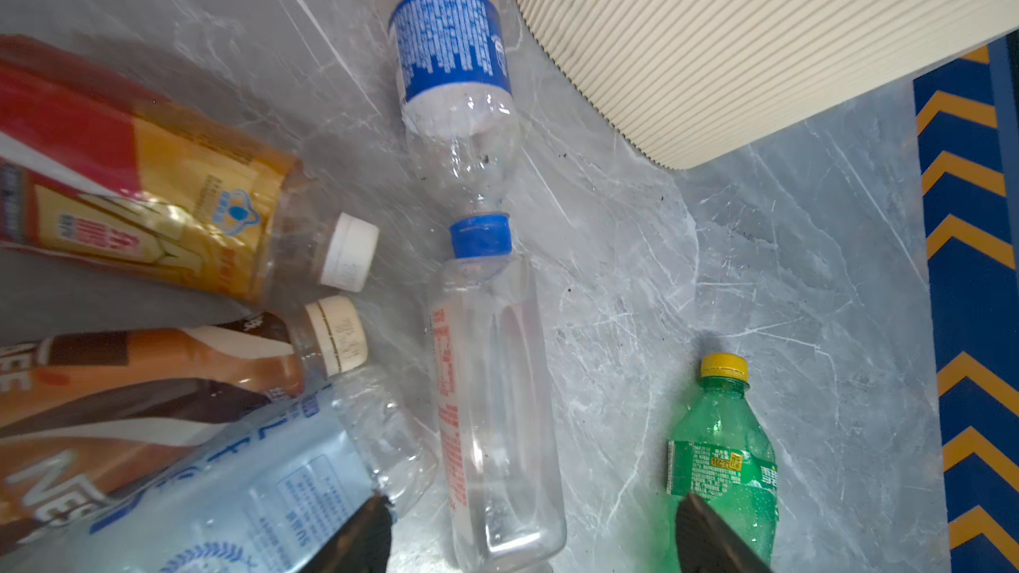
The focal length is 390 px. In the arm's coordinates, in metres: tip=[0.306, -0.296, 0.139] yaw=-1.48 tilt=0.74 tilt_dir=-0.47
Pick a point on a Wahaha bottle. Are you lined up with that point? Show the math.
Wahaha bottle: at (485, 322)
Going straight down, the gripper lands at: (458, 458)
Gap right in the picture ≈ 0.011 m
Gap up in the picture ≈ 0.050 m
Picture right, in the arm's axes = (cos(yaw), sin(yaw)) = (cos(-1.48), sin(-1.48)) = (0.091, -0.996)
Picture up, in the arm's axes = (-sin(yaw), cos(yaw)) = (0.996, 0.091)
Move = gap right × picture right + gap up × picture up = 0.011 × (0.091, -0.996) + 0.050 × (0.996, 0.091) = (0.051, -0.006) m
Goal = tip + move = (0.306, -0.296) + (0.051, -0.006) = (0.357, -0.302) m
Length of the move = √(0.051² + (-0.006)²) = 0.051 m
Lined up (within 0.02 m)? 0.051 ≥ 0.02, so no
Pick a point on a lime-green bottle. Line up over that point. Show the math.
Lime-green bottle: at (719, 446)
Going straight down, the gripper lands at: (458, 458)
Gap right in the picture ≈ 0.165 m
Gap up in the picture ≈ -0.013 m, after correcting for the viewing angle (in raw pixels, the point is above the landing spot)
Picture right, in the arm's axes = (cos(yaw), sin(yaw)) = (cos(-1.48), sin(-1.48)) = (0.091, -0.996)
Picture up, in the arm's axes = (-sin(yaw), cos(yaw)) = (0.996, 0.091)
Move = gap right × picture right + gap up × picture up = 0.165 × (0.091, -0.996) + (-0.013) × (0.996, 0.091) = (0.002, -0.166) m
Goal = tip + move = (0.306, -0.296) + (0.002, -0.166) = (0.308, -0.462) m
Length of the move = √(0.002² + (-0.166)²) = 0.166 m
Lined up to begin with (within 0.02 m)? 0.166 ≥ 0.02, so no
